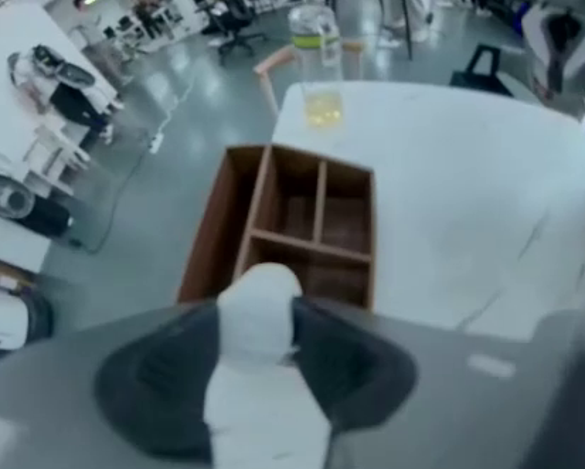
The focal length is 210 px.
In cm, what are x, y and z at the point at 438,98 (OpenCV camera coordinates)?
(28.5, -23.6, 32.1)

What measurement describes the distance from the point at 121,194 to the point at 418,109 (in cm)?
203.1

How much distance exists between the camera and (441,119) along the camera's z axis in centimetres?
30.7

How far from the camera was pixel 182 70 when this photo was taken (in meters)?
2.085

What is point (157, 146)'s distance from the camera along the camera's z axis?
1554 millimetres

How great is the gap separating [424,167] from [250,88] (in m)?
1.868

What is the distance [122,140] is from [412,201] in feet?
8.809

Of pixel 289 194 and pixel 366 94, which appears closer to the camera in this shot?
pixel 289 194

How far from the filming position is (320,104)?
300 millimetres

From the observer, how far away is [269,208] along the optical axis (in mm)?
219

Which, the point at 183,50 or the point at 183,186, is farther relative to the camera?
the point at 183,50

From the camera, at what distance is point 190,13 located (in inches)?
85.46

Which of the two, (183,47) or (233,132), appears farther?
(183,47)

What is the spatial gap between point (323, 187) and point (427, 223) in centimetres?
16.1

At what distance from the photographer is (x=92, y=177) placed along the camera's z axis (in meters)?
1.633

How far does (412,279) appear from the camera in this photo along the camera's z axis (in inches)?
9.80

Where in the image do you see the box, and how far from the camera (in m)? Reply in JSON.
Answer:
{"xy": [302, 218], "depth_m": 0.300}

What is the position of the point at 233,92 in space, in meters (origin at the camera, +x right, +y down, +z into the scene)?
(-0.512, -1.297, 1.627)
